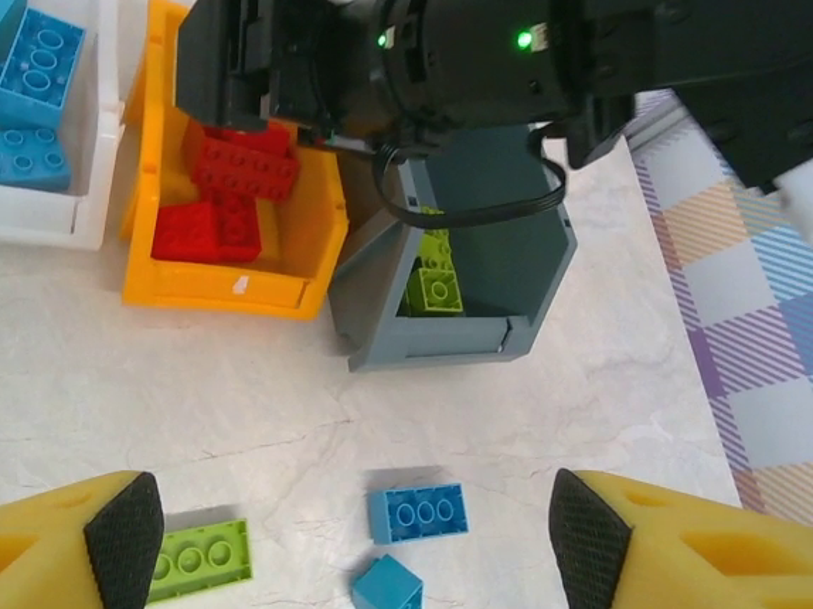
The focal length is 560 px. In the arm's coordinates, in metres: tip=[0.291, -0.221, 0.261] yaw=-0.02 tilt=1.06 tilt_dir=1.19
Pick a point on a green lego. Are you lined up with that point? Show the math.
Green lego: pixel (200, 558)
Going straight down, the gripper lands at: (91, 562)
Gap right in the image ≈ 0.051 m
Gap up in the image ≈ 0.002 m
Image right, in the arm's axes = (cos(yaw), sin(yaw)) = (cos(-0.02), sin(-0.02)) = (1.000, -0.020)
Image up, in the arm's axes = (-sin(yaw), cos(yaw)) = (0.020, 1.000)
Move = gap right × image right + gap up × image up = 0.051 × (1.000, -0.020) + 0.002 × (0.020, 1.000) = (0.051, 0.001) m
Goal = tip + move = (0.291, -0.221) + (0.051, 0.001) = (0.342, -0.220) m
Distance to move = √(0.051² + 0.001²) = 0.051 m
Lined up (within 0.02 m)? 0.051 ≥ 0.02, so no
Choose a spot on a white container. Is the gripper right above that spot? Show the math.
White container: pixel (6, 215)
Going straight down, the gripper lands at: (91, 562)
Gap right in the image ≈ -0.079 m
Gap up in the image ≈ 0.153 m
Image right, in the arm's axes = (cos(yaw), sin(yaw)) = (cos(-0.02), sin(-0.02)) = (1.000, -0.020)
Image up, in the arm's axes = (-sin(yaw), cos(yaw)) = (0.020, 1.000)
Move = gap right × image right + gap up × image up = -0.079 × (1.000, -0.020) + 0.153 × (0.020, 1.000) = (-0.076, 0.155) m
Goal = tip + move = (0.291, -0.221) + (-0.076, 0.155) = (0.215, -0.066) m
Distance to move = √((-0.076)² + 0.155²) = 0.173 m
Lined up (within 0.02 m)? 0.173 ≥ 0.02, so no
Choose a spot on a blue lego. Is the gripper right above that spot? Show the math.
Blue lego: pixel (418, 511)
Going straight down, the gripper lands at: (91, 562)
Gap right in the image ≈ 0.183 m
Gap up in the image ≈ 0.032 m
Image right, in the arm's axes = (cos(yaw), sin(yaw)) = (cos(-0.02), sin(-0.02)) = (1.000, -0.020)
Image up, in the arm's axes = (-sin(yaw), cos(yaw)) = (0.020, 1.000)
Move = gap right × image right + gap up × image up = 0.183 × (1.000, -0.020) + 0.032 × (0.020, 1.000) = (0.184, 0.028) m
Goal = tip + move = (0.291, -0.221) + (0.184, 0.028) = (0.475, -0.193) m
Distance to move = √(0.184² + 0.028²) = 0.186 m
Lined up (within 0.02 m)? 0.186 ≥ 0.02, so no
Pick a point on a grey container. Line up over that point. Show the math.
Grey container: pixel (452, 334)
Going straight down, the gripper lands at: (91, 562)
Gap right in the image ≈ 0.190 m
Gap up in the image ≈ 0.141 m
Image right, in the arm's axes = (cos(yaw), sin(yaw)) = (cos(-0.02), sin(-0.02)) = (1.000, -0.020)
Image up, in the arm's axes = (-sin(yaw), cos(yaw)) = (0.020, 1.000)
Move = gap right × image right + gap up × image up = 0.190 × (1.000, -0.020) + 0.141 × (0.020, 1.000) = (0.193, 0.137) m
Goal = tip + move = (0.291, -0.221) + (0.193, 0.137) = (0.484, -0.084) m
Distance to move = √(0.193² + 0.137²) = 0.237 m
Lined up before the move (within 0.02 m)? 0.237 ≥ 0.02, so no
